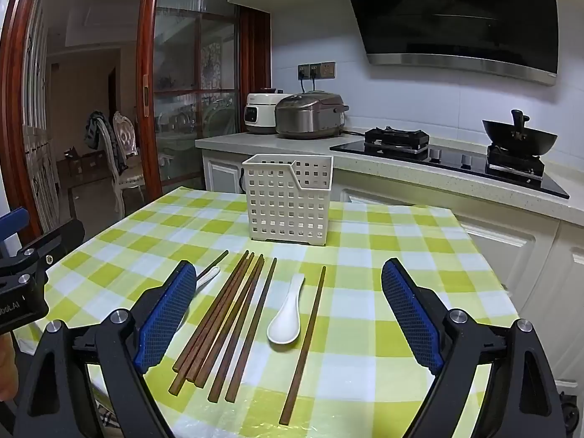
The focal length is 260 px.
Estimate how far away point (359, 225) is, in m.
0.54
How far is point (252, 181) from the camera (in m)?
0.44
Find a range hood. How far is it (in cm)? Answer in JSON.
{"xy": [411, 10], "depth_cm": 76.0}
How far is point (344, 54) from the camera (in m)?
1.24
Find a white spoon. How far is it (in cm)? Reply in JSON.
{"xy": [283, 329], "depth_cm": 26.1}
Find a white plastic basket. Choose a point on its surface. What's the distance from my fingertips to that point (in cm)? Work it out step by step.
Where the fingertips would meet: at (291, 267), depth ≈ 12.9 cm
White plastic basket: at (288, 189), depth ≈ 43.2 cm
Ahead = object depth − fingertip depth = 43.2 − 12.9 = 30.3 cm
Right of the fingertips ≈ -0.2 cm
Down from the fingertips ≈ -4.7 cm
Straight-line distance = √(ahead² + right² + down²) = √(30.3² + (-0.2)² + (-4.7)²) = 30.7 cm
